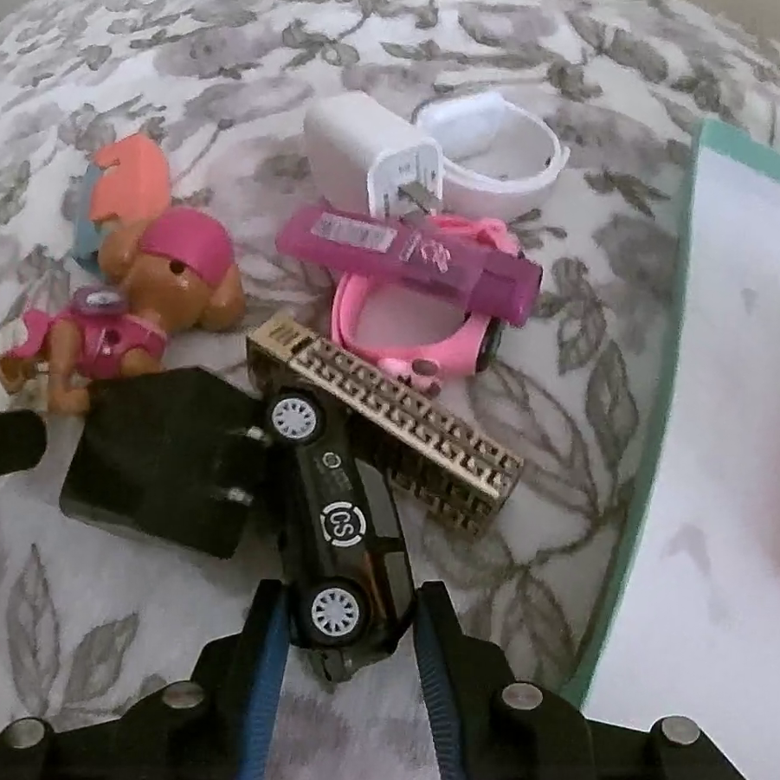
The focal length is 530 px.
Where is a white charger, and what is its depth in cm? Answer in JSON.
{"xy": [366, 155], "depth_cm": 13.7}
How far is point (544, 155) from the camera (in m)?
0.167
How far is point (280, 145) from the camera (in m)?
0.201
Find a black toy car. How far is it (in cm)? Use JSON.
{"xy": [346, 570], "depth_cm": 10.7}
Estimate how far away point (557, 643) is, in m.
0.123
